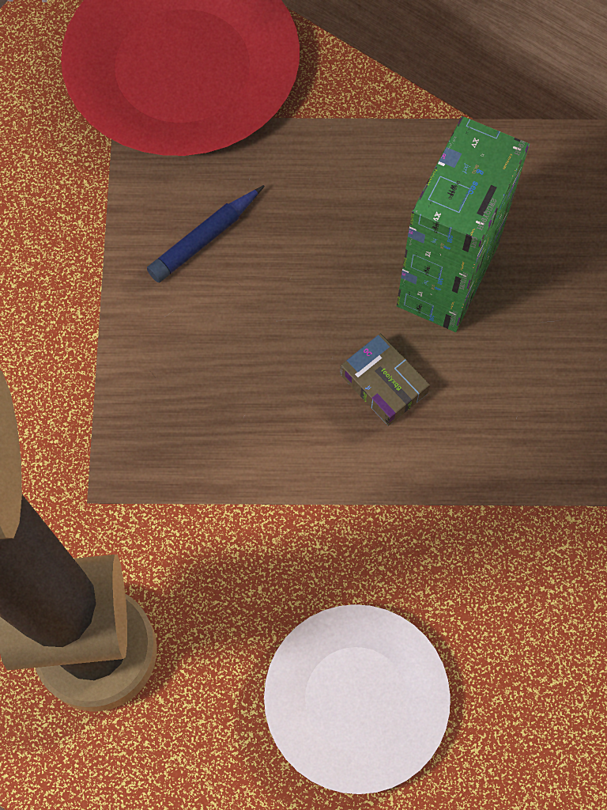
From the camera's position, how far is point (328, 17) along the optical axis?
1747 millimetres

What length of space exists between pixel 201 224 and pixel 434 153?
0.774 feet

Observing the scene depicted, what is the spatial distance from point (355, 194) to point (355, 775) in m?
0.530

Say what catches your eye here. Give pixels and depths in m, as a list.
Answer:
- box [384,379]: 1.107 m

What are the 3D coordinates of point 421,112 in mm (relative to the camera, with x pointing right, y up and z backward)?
(115, 284, -1231)

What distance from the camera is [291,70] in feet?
4.006

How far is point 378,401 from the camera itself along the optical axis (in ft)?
3.607

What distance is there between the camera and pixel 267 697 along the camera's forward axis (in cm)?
101.8

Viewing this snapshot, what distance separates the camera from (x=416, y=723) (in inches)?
40.02

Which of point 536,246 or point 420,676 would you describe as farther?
point 536,246

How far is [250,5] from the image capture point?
125.8 cm

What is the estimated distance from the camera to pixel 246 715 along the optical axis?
102.8 cm

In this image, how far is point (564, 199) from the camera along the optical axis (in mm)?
1197

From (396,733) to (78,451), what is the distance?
1.191 ft

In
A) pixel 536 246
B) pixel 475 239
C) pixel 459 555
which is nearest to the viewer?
pixel 475 239

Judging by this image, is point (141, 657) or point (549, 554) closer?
point (141, 657)

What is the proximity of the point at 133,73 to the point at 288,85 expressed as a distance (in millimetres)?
155

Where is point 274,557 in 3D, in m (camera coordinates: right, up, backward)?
(-0.024, -0.129, -1.074)
